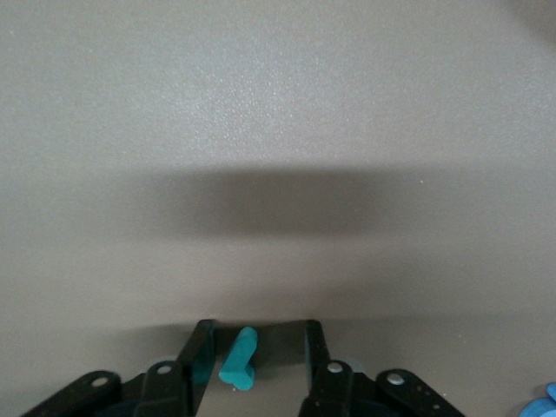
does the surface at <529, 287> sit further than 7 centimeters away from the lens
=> yes
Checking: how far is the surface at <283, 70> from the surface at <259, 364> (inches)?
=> 5.3 inches
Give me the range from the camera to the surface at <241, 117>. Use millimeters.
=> 142 millimeters
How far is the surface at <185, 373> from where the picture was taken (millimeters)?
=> 121 millimeters
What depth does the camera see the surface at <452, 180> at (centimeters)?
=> 14.8 centimeters
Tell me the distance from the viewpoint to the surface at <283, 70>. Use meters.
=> 0.139 meters
